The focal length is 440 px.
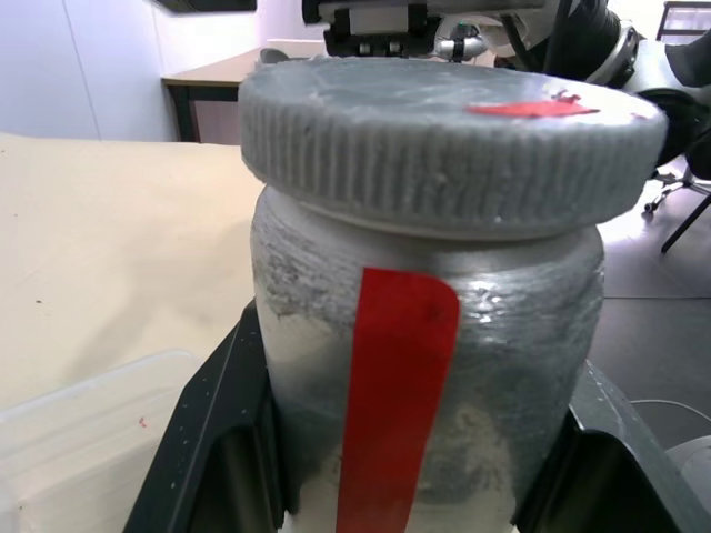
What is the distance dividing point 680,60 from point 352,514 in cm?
34.6

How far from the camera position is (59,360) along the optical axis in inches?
11.29

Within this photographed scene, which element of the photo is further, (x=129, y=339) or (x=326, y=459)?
(x=129, y=339)

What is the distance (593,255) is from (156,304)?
1.115 ft

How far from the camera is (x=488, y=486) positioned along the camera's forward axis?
0.061 meters

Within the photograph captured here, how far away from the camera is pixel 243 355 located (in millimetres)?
67

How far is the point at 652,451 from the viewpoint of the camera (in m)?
0.057

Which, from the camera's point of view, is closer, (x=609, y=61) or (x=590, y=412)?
(x=590, y=412)

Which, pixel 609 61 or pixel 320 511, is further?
pixel 609 61

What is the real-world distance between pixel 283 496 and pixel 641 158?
0.069 metres

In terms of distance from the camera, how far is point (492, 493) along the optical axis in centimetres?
6.2

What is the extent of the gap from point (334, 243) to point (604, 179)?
0.035 metres

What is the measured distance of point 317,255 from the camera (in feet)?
0.187

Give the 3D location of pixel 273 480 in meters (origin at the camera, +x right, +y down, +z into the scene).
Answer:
(-0.012, 0.031, 0.064)

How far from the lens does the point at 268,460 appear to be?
0.061 m

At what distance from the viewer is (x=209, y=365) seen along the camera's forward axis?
6.7 cm

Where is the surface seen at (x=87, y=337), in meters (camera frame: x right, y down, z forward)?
(-0.189, 0.048, 0.309)

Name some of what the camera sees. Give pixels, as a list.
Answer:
- jar [444, 368]
